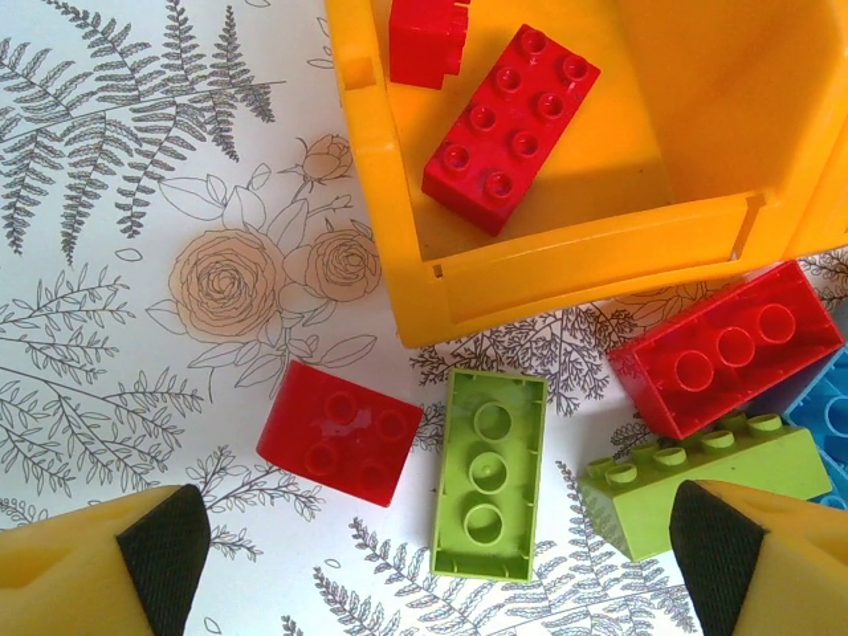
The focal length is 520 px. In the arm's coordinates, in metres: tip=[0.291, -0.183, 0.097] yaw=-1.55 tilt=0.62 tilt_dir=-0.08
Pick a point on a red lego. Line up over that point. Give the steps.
Red lego: pixel (334, 431)
Spot straight below the gripper: (420, 460)
Gap right in the image ≈ -0.027 m
Gap up in the image ≈ 0.012 m
Image right, in the arm's axes = (cos(yaw), sin(yaw)) = (cos(-1.55), sin(-1.55)) = (0.021, -1.000)
Image up, in the arm's axes = (-sin(yaw), cos(yaw)) = (1.000, 0.021)
Move = gap right × image right + gap up × image up = -0.027 × (0.021, -1.000) + 0.012 × (1.000, 0.021) = (0.011, 0.027) m
Goal = tip + move = (0.291, -0.183) + (0.011, 0.027) = (0.302, -0.156) m
Length of the move = √(0.011² + 0.027²) = 0.029 m
Already lined up (within 0.02 m)? 0.029 ≥ 0.02, so no
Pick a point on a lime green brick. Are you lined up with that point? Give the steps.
Lime green brick: pixel (484, 535)
Spot straight below the gripper: (420, 460)
Gap right in the image ≈ 0.020 m
Gap up in the image ≈ -0.023 m
Image right, in the arm's axes = (cos(yaw), sin(yaw)) = (cos(-1.55), sin(-1.55)) = (0.021, -1.000)
Image up, in the arm's axes = (-sin(yaw), cos(yaw)) = (1.000, 0.021)
Move = gap right × image right + gap up × image up = 0.020 × (0.021, -1.000) + (-0.023) × (1.000, 0.021) = (-0.023, -0.020) m
Goal = tip + move = (0.291, -0.183) + (-0.023, -0.020) = (0.268, -0.203) m
Length of the move = √((-0.023)² + (-0.020)²) = 0.030 m
Lined up (within 0.02 m)? 0.030 ≥ 0.02, so no
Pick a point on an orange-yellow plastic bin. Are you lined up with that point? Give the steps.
Orange-yellow plastic bin: pixel (698, 164)
Spot straight below the gripper: (420, 460)
Gap right in the image ≈ 0.094 m
Gap up in the image ≈ 0.096 m
Image right, in the arm's axes = (cos(yaw), sin(yaw)) = (cos(-1.55), sin(-1.55)) = (0.021, -1.000)
Image up, in the arm's axes = (-sin(yaw), cos(yaw)) = (1.000, 0.021)
Move = gap right × image right + gap up × image up = 0.094 × (0.021, -1.000) + 0.096 × (1.000, 0.021) = (0.098, -0.092) m
Goal = tip + move = (0.291, -0.183) + (0.098, -0.092) = (0.389, -0.275) m
Length of the move = √(0.098² + (-0.092)²) = 0.134 m
Lined up (within 0.02 m)? 0.134 ≥ 0.02, so no
